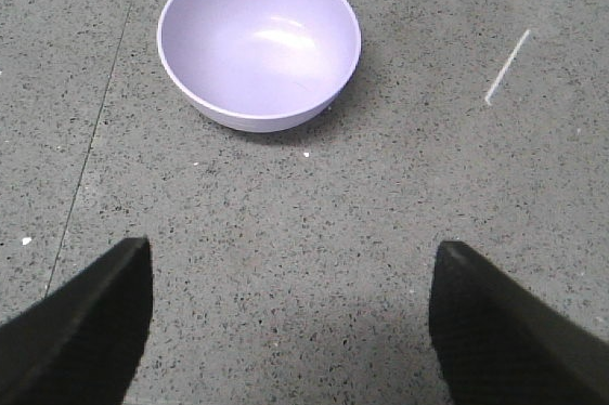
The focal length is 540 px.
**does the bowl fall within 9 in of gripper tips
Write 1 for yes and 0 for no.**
0

